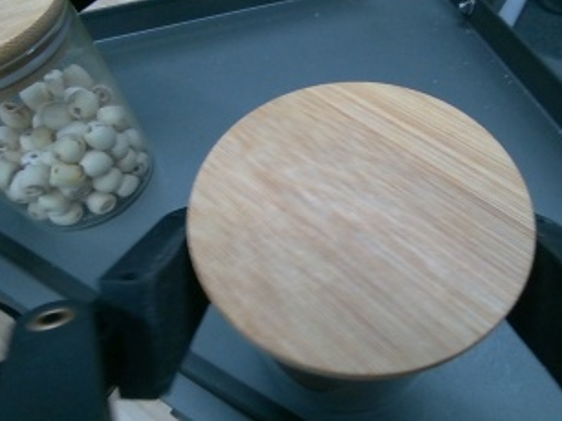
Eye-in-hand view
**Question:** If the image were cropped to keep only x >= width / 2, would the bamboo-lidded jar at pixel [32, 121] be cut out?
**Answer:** yes

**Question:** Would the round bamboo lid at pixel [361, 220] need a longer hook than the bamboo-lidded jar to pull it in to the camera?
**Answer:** no

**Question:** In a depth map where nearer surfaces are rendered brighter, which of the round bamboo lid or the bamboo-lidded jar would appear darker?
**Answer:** the bamboo-lidded jar

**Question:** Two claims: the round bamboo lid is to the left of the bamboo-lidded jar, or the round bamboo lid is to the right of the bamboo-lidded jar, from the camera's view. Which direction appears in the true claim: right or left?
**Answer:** right

